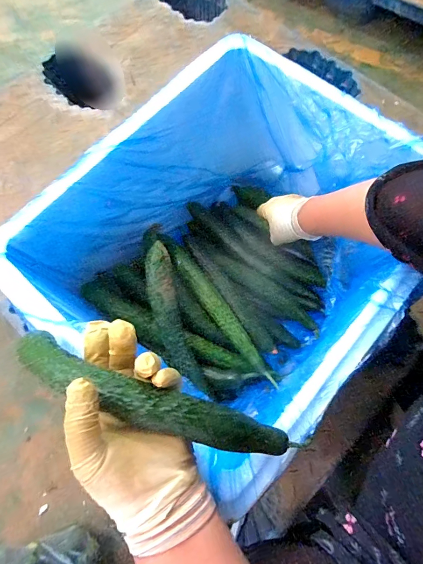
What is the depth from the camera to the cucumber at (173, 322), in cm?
46.8
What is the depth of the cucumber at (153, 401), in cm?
27.0
